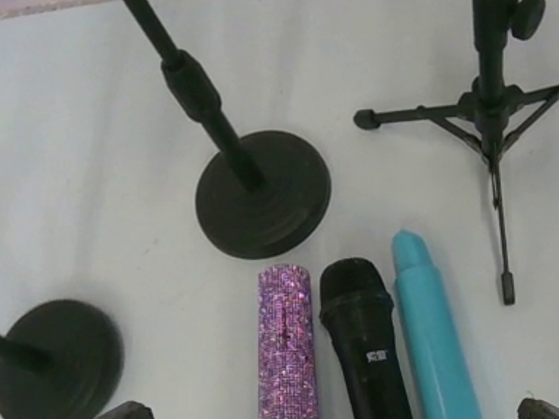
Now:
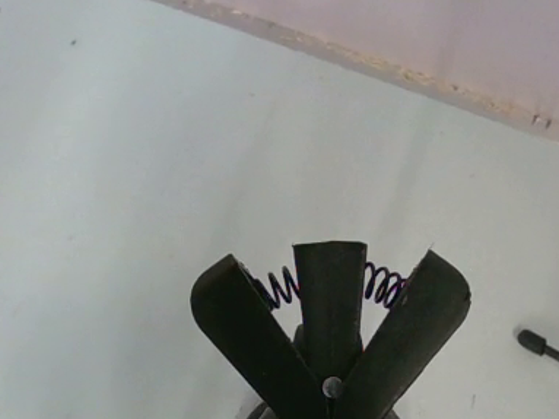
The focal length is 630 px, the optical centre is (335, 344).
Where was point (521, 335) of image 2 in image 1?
[356, 118]
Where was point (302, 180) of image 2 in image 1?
[156, 84]
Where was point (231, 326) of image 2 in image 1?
moved
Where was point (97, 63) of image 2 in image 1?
out of view
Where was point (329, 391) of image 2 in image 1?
moved
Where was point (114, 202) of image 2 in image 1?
[23, 160]
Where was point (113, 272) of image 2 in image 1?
[30, 208]
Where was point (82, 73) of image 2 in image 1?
out of view
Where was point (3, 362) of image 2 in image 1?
out of view
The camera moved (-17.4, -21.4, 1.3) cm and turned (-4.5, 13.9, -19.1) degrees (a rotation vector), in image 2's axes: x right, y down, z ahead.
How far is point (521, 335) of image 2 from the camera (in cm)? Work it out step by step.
In image 1: (356, 118)
Lens distortion: small
Corrected for the turn = (356, 118) rotated by (4.5, -13.9, 19.1) degrees = (287, 54)
Parallax in y = 54 - 335 = -281 px
Pixels from centre = 54 - 344 = -290 px
Depth = (focal length × move down - pixels from centre × move ahead) / parallax = (630 × (-21.4) - (-290) × 1.3) / (-281) = (-13482 - (-377)) / (-281) = -13105 / (-281) = 46.6 cm
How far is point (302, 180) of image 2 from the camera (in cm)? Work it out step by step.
In image 1: (156, 84)
Lens distortion: small
Corrected for the turn = (156, 84) rotated by (4.5, -13.9, 19.1) degrees = (88, -80)
Parallax in y = -80 - 180 = -260 px
Pixels from centre = -80 - 344 = -424 px
Depth = (focal length × move down - pixels from centre × move ahead) / parallax = (630 × (-21.4) - (-424) × 1.3) / (-260) = (-13482 - (-551.2)) / (-260) = -12930.8 / (-260) = 49.7 cm
